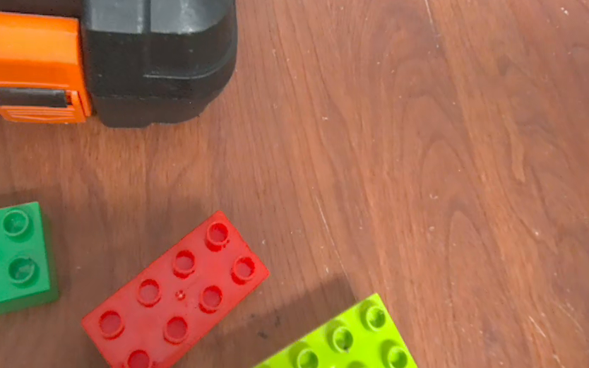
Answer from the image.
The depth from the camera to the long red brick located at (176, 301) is 17.6 cm.
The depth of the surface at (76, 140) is 20.4 cm.
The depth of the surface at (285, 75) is 24.5 cm.
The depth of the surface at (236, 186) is 21.7 cm.
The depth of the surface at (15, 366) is 17.1 cm.
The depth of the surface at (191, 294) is 17.8 cm.
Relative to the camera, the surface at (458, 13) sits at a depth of 29.3 cm.
